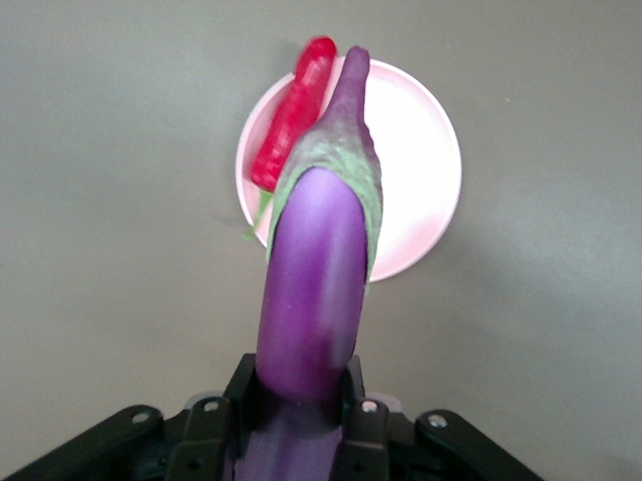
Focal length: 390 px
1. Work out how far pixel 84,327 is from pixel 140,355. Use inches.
2.6 in
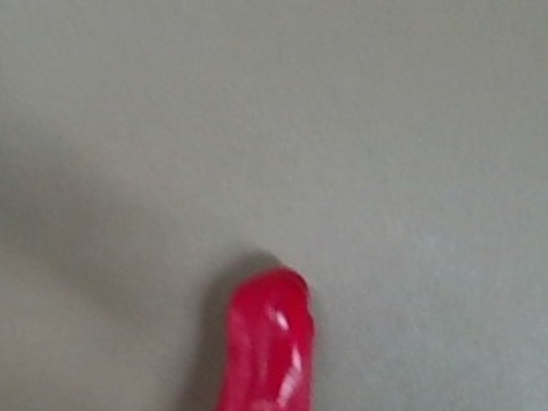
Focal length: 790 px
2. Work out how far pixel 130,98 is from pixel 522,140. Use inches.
5.0 in
